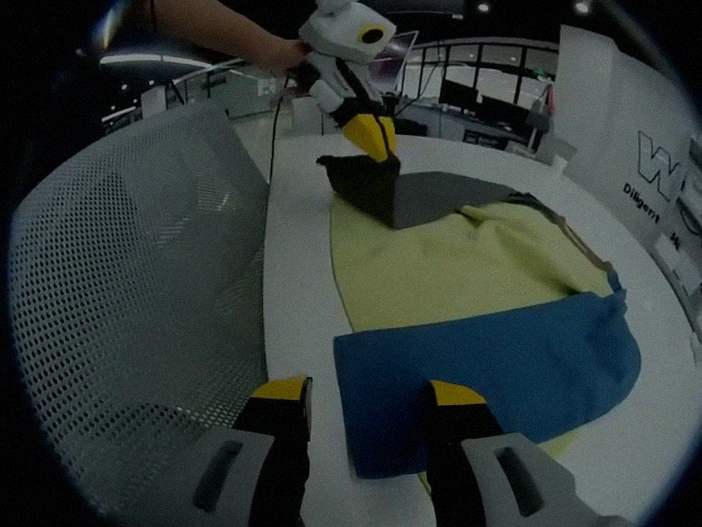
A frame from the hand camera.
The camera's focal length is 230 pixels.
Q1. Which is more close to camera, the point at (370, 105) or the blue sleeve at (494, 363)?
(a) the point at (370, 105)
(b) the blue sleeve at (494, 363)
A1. b

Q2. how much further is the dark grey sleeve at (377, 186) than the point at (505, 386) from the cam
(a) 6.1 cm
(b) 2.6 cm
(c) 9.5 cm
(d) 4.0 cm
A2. c

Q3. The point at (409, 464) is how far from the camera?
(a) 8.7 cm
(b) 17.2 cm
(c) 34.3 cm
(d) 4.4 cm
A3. a

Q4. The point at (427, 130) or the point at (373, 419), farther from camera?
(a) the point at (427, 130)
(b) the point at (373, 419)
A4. a

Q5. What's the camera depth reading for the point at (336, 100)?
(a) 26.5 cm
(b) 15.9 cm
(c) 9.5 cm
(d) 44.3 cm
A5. b

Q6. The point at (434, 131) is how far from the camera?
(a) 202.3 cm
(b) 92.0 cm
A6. a

